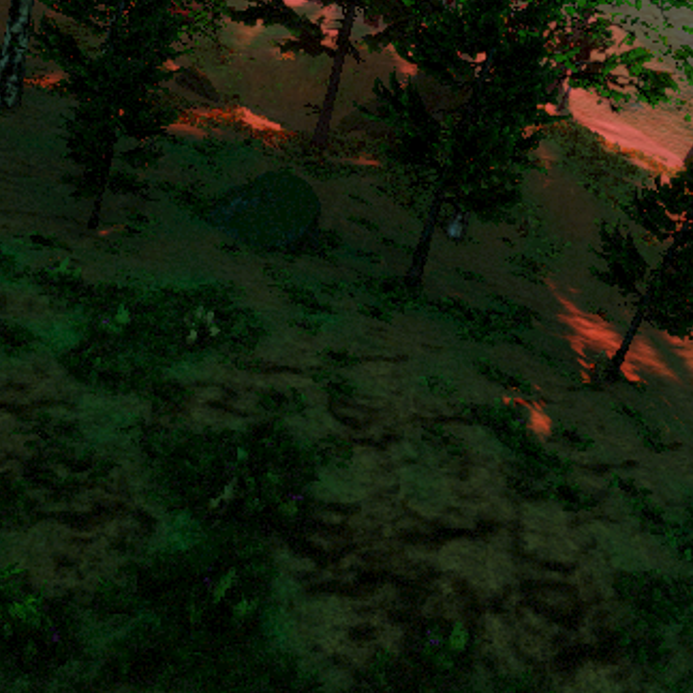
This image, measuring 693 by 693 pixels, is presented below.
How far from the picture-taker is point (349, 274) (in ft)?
56.3

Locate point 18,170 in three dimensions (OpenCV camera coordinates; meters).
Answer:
(-7.45, -4.21, 17.01)

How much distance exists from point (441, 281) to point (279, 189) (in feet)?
16.3

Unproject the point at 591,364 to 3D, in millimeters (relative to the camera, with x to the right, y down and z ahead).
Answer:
(5766, 409, 15456)

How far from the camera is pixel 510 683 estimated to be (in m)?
7.30

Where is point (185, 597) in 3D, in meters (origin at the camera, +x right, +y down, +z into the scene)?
(-1.51, 2.43, 7.46)

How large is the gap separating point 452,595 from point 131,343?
20.8 feet

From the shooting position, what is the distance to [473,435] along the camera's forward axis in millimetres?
11742

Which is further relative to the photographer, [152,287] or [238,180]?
[238,180]

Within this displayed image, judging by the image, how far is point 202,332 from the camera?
12.3 m

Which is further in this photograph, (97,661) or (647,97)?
(647,97)

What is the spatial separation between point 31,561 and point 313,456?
12.1 ft

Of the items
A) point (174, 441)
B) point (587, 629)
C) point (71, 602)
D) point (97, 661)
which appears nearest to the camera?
point (97, 661)

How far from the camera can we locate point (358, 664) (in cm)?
721

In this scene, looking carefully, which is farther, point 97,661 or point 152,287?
point 152,287

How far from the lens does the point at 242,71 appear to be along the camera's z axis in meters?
34.5

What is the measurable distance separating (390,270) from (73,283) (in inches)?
319

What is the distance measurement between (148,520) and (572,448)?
290 inches

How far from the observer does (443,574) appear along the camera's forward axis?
28.2ft

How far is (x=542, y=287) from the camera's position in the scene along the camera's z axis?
21.1 meters

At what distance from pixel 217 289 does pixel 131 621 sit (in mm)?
7885

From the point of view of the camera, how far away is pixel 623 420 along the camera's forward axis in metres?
13.9

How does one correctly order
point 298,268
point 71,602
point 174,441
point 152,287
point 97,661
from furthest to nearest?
point 298,268
point 152,287
point 174,441
point 71,602
point 97,661
